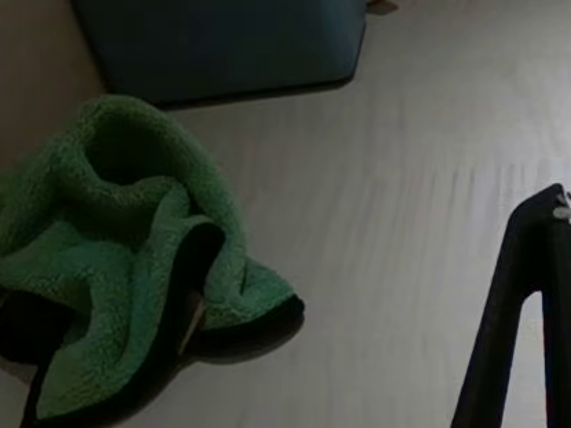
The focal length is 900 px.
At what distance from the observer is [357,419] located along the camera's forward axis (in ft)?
1.173

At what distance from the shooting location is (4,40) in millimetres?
526

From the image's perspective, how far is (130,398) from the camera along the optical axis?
1.304 feet

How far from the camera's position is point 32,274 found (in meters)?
0.425

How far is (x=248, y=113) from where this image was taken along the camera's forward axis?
599 millimetres

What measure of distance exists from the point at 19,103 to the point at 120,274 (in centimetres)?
15.7

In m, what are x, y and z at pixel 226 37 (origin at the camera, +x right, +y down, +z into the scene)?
(-0.033, -0.110, 0.586)

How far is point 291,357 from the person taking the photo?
1.310ft

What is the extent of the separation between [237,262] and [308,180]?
116 millimetres

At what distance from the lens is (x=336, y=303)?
0.421m

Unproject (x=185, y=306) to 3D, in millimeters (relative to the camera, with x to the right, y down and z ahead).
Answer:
(-41, 41, 414)

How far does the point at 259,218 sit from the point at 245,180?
40 mm

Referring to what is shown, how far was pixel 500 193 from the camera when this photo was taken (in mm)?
457

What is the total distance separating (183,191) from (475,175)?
0.503 ft

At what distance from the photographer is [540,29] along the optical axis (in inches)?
23.77

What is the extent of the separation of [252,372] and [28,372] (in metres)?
0.109

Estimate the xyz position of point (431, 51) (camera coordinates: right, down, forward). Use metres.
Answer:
(0.101, -0.112, 0.614)
